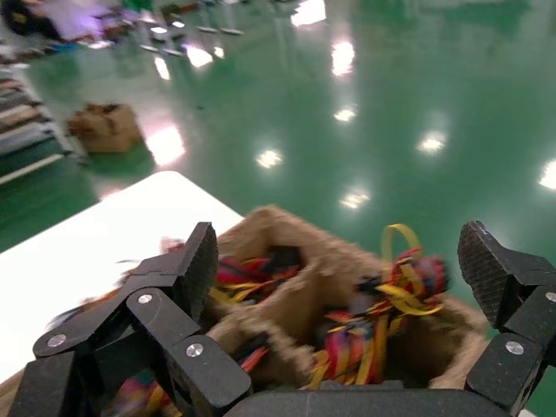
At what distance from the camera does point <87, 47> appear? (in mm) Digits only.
5369

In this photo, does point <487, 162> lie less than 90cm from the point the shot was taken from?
no

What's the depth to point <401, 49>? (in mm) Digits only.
3436

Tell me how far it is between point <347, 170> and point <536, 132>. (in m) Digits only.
1.143

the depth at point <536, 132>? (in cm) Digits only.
207.1

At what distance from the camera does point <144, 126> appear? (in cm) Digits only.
298.8

